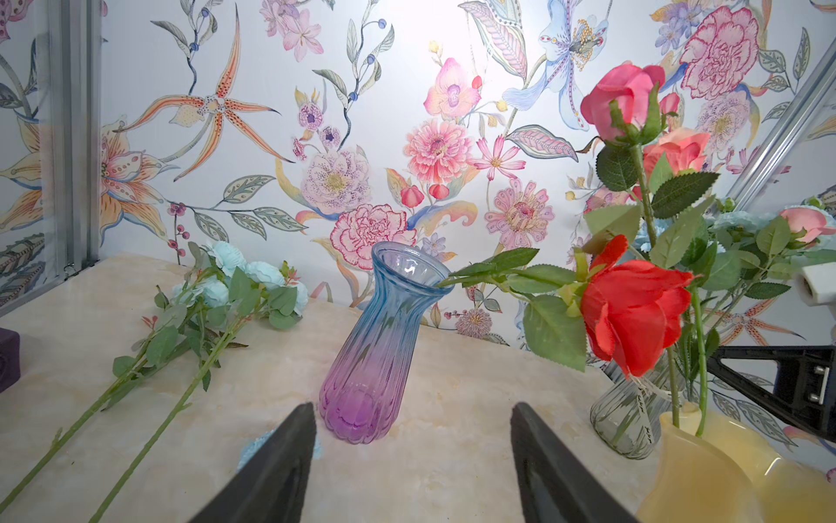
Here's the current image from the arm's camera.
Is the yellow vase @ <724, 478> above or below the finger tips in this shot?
Below.

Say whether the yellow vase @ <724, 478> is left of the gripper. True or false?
False

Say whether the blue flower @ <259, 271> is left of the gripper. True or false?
True

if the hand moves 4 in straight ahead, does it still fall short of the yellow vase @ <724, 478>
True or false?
False

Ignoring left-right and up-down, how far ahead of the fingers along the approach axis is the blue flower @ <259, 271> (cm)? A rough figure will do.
Approx. 32 cm.

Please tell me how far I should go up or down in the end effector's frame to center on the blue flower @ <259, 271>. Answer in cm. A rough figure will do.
13 cm down.

